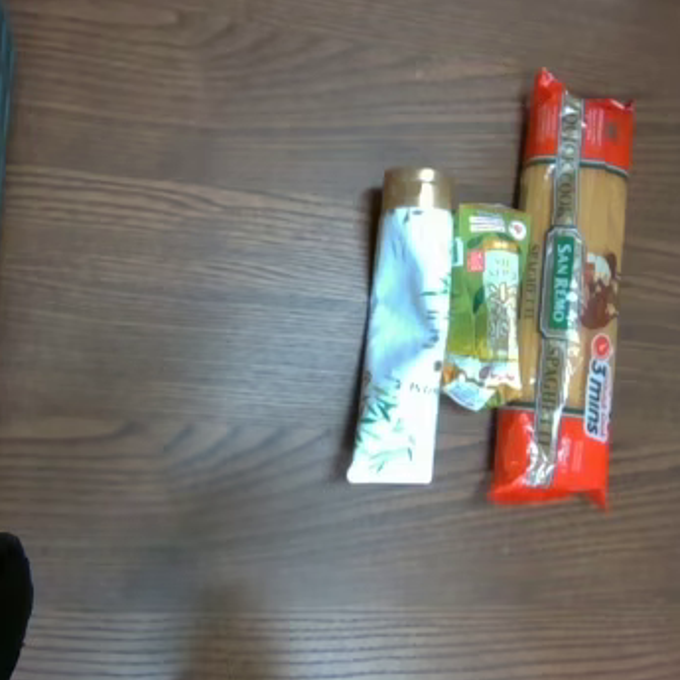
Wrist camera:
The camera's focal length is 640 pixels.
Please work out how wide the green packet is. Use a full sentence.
From the image, the width of the green packet is estimated at 4.4 centimeters.
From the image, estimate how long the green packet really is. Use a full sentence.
The longest visible dimension of the green packet is 14.0 centimeters.
